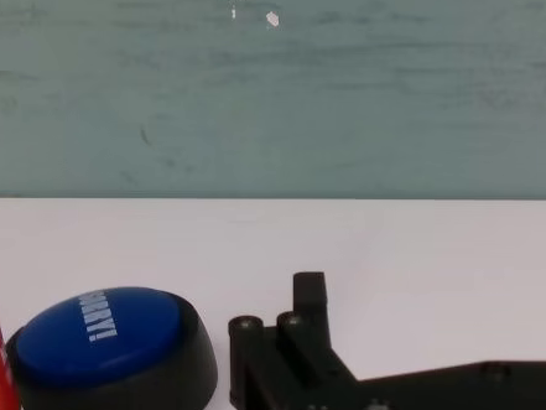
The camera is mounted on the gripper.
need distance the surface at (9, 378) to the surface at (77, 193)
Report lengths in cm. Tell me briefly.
The surface at (9, 378) and the surface at (77, 193) sit about 33.8 cm from each other.
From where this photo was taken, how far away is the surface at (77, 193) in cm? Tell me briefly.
The estimated depth of the surface at (77, 193) from the camera is 57.2 cm.
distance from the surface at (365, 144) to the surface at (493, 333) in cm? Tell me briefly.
Straight-line distance, the surface at (365, 144) to the surface at (493, 333): 18.8 cm.
